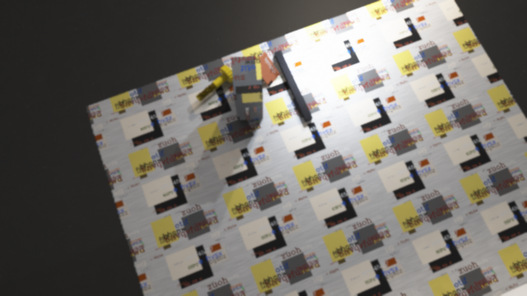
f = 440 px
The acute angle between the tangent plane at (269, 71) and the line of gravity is 43°.
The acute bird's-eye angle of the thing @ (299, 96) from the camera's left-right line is 68°.
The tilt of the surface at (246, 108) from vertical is 0°.
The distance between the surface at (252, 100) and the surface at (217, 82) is 15.5 centimeters.
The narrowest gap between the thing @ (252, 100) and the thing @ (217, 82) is 0.7 centimeters.
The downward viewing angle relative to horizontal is 73°.
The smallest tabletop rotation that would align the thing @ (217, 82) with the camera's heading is 48°.
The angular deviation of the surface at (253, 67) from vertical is 90°.
